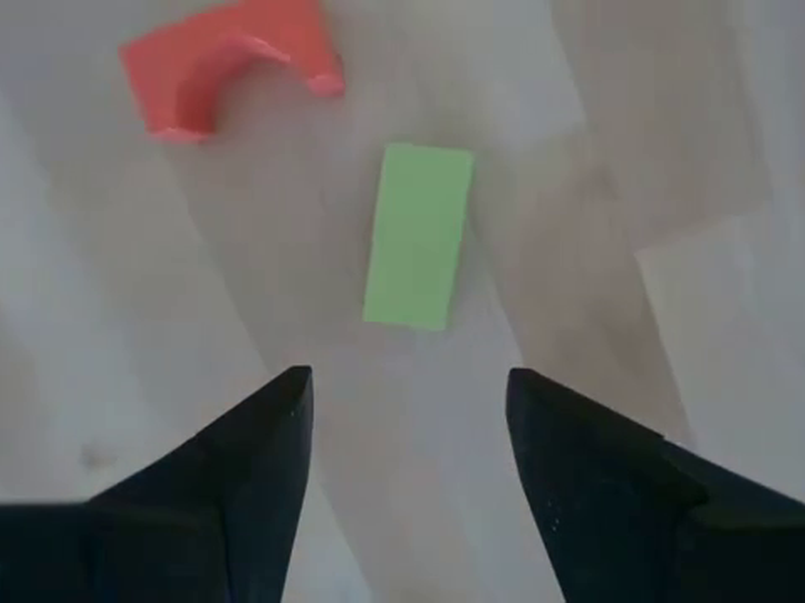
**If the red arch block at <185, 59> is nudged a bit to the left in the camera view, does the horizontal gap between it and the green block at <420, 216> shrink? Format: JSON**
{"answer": "no"}

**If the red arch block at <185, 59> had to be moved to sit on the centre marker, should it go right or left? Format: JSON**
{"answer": "right"}

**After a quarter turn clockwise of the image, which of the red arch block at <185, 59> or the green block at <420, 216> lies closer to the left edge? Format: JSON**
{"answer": "the green block"}

